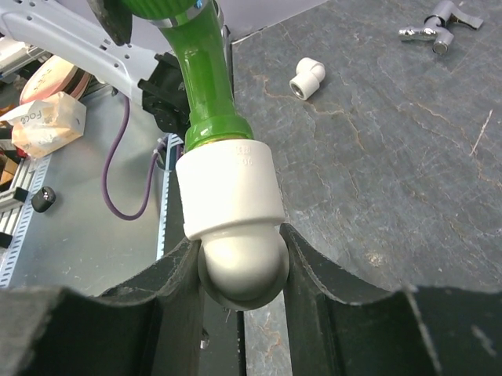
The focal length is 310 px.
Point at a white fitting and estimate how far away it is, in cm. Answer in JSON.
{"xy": [311, 72], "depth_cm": 46.0}
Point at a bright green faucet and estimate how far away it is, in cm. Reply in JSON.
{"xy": [194, 38], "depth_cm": 11.5}
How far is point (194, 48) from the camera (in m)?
0.116
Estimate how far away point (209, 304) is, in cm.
38.5
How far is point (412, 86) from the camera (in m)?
0.416
